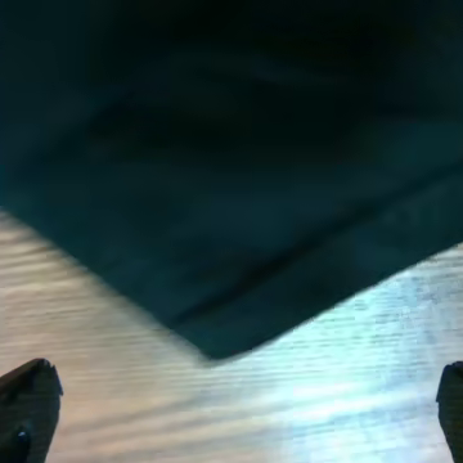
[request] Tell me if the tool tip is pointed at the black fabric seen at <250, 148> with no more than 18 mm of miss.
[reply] No
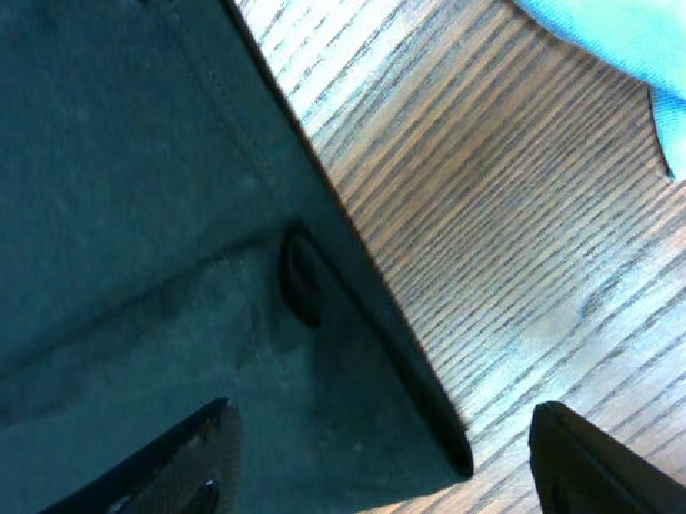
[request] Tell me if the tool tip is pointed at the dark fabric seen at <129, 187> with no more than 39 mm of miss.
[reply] No
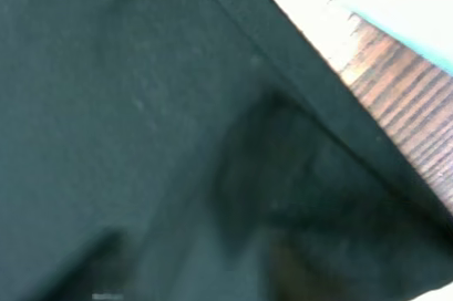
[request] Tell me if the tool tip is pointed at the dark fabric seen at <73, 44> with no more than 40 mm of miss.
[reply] No
